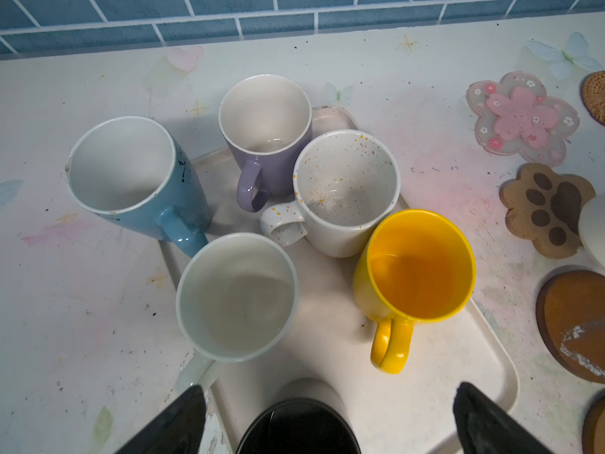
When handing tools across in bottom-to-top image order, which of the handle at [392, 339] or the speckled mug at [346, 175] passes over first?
The handle

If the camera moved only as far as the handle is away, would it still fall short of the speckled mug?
Yes

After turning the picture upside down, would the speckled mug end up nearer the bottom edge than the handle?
Yes

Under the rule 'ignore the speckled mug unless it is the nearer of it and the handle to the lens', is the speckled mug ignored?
Yes

